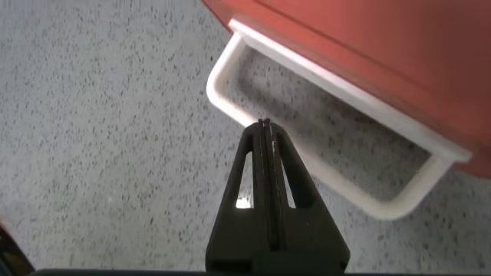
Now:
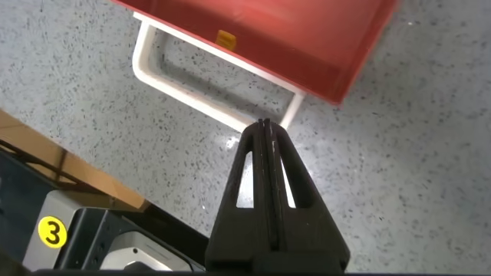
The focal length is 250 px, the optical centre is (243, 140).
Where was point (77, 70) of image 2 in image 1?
[69, 202]
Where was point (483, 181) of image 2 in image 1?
out of view
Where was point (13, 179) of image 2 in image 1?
out of view
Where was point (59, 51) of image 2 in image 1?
[59, 178]
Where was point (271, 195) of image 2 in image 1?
on the gripper
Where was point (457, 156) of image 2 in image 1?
out of view
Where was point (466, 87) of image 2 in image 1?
out of view
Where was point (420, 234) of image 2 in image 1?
out of view
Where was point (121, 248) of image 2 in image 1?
out of view
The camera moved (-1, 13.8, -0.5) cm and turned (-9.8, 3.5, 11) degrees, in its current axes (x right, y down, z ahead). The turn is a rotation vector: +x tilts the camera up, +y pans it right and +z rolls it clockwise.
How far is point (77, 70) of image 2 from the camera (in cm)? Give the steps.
Same point in image 1: (69, 202)
Lens distortion: small
Without the rotation = (69, 202) rotated by (9.8, -3.5, -11) degrees = (64, 193)
Parallax in y = 193 - 70 = 123 px
Pixels from centre = 193 - 140 = 53 px
Depth = (focal length * move down - pixels from centre * move ahead) / parallax = (250 * 13.8 - 53 * (-0.5)) / 123 = (3450 - (-26.5)) / 123 = 3476.5 / 123 = 28.3 cm
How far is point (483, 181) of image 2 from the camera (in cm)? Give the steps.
Same point in image 1: out of view, so can't triangulate
Depth by eye ≈ 20.2 cm
